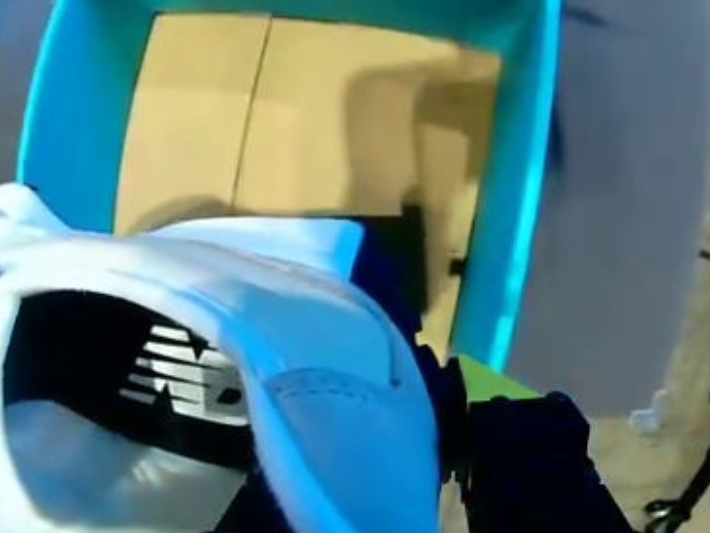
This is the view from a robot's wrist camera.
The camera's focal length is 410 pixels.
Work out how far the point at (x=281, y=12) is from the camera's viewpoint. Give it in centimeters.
Roughly 31.5 centimeters.
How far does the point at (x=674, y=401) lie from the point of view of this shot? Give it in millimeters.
Roughly 1090 millimeters.
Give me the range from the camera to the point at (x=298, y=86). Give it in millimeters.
Roughly 333 millimeters.
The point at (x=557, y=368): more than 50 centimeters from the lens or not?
No.
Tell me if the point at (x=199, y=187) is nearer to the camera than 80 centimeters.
Yes.
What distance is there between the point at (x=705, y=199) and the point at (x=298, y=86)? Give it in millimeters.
Roughly 411 millimeters.
